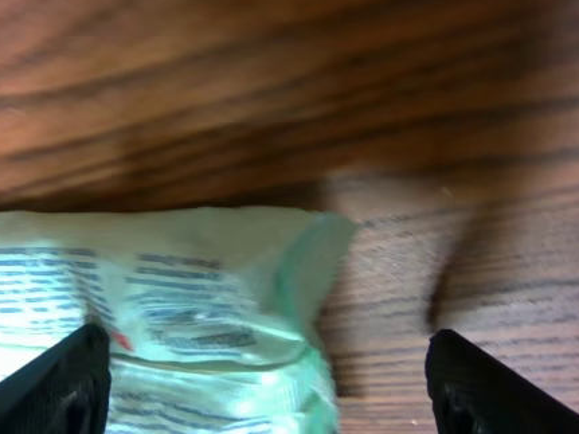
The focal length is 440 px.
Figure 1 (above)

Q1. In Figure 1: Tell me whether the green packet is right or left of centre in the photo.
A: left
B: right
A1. A

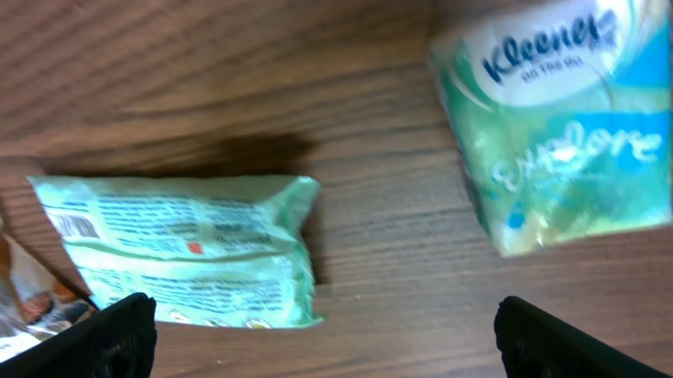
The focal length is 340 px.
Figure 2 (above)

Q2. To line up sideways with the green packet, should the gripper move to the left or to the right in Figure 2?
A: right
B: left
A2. B

